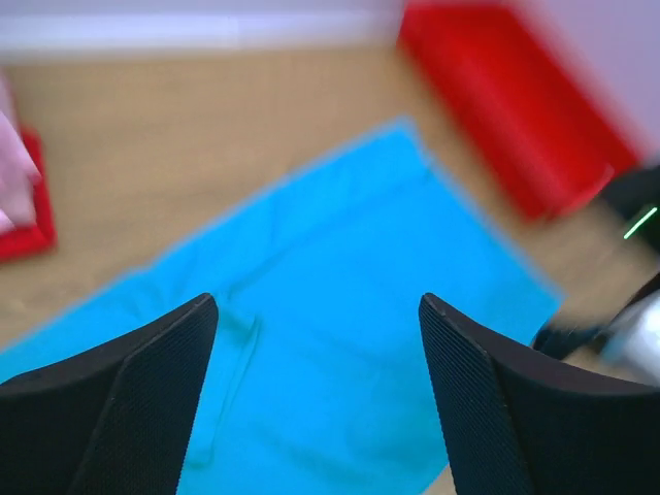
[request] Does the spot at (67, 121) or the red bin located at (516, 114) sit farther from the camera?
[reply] the red bin located at (516, 114)
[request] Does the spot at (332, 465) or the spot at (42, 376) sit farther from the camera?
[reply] the spot at (332, 465)
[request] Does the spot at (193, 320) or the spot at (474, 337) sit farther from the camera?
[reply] the spot at (193, 320)
